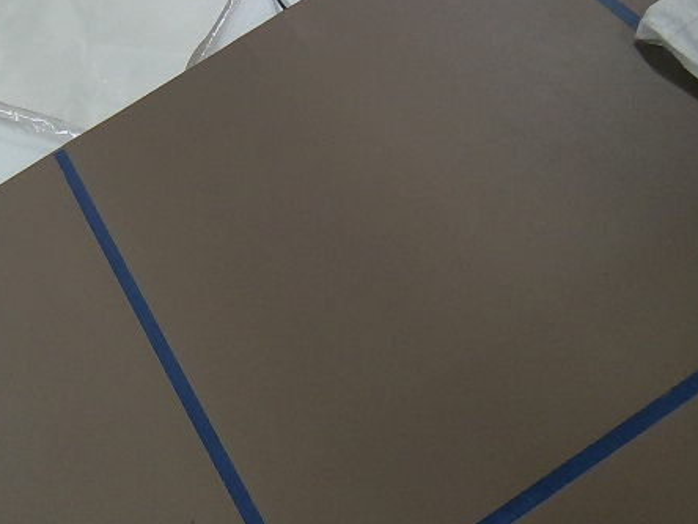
The actual distance between the spot at pixel (101, 227) and the spot at pixel (516, 461) is close to 12.9 inches.
Between the spot at pixel (252, 233) and the spot at pixel (486, 411), the object deeper in the scene is the spot at pixel (252, 233).
Of the pair the spot at pixel (516, 461) and the spot at pixel (135, 203), the one farther out is the spot at pixel (135, 203).
